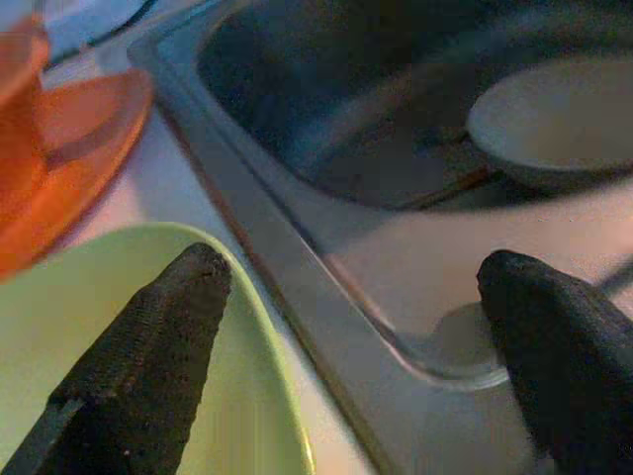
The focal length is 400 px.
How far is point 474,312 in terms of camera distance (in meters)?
0.102

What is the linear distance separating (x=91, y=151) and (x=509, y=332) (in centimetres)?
26.0

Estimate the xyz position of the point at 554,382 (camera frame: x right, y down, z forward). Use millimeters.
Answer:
(42, 26, 73)

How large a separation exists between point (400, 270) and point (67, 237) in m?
0.185

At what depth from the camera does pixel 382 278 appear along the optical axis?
0.387ft

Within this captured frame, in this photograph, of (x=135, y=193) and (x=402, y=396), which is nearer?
(x=402, y=396)

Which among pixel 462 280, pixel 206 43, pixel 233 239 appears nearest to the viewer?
pixel 462 280

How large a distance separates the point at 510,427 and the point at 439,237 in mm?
55

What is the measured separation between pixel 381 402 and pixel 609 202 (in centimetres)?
7.9

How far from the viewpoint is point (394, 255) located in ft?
0.399

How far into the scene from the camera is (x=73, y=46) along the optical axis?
15.79 inches

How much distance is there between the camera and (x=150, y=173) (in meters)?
0.224

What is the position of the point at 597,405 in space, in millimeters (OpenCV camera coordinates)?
(43, 25, 62)

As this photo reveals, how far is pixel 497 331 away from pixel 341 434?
44mm

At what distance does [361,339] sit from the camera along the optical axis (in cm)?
10.9

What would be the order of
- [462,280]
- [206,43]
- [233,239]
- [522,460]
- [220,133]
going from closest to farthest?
[522,460]
[462,280]
[233,239]
[220,133]
[206,43]

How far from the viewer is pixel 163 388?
0.224 feet

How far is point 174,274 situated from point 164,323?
0.016m

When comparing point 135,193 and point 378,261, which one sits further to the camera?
point 135,193

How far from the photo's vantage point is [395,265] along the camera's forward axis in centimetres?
11.9

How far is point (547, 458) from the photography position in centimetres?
7.9

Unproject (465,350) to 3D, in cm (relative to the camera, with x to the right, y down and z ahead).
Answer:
(3.4, 2.6, 9.6)
